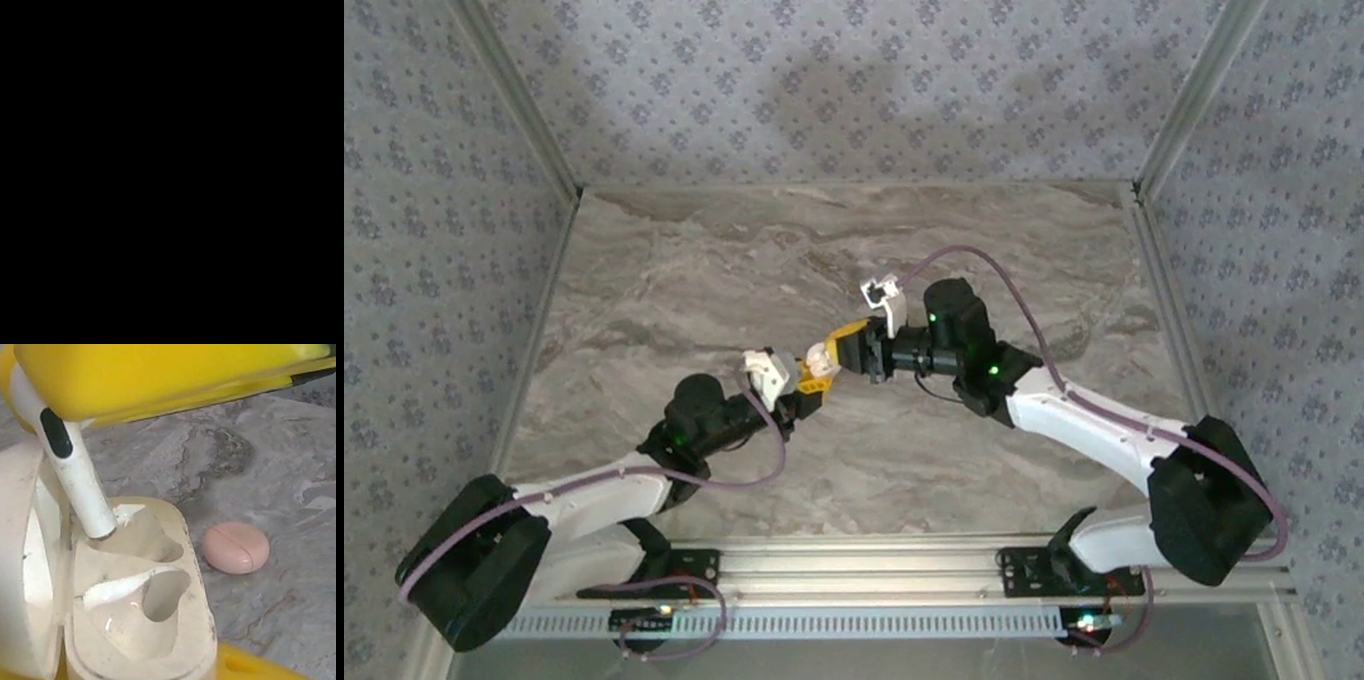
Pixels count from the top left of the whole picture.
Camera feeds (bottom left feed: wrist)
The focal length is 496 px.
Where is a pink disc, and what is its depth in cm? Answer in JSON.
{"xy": [237, 548], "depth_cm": 36.3}
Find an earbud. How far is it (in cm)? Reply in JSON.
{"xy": [79, 483], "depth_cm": 7.7}
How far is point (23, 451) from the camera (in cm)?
7.8
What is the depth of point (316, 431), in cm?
57.4
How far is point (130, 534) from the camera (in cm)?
8.4
